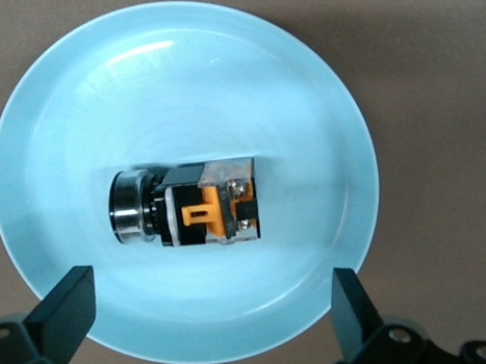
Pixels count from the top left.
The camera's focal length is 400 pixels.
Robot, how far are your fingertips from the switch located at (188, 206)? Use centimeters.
3.6 cm

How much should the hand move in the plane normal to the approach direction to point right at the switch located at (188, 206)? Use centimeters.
1.1 cm left, 3.1 cm up

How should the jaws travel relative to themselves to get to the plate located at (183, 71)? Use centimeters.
1.6 cm left, 9.1 cm up, 3.5 cm forward

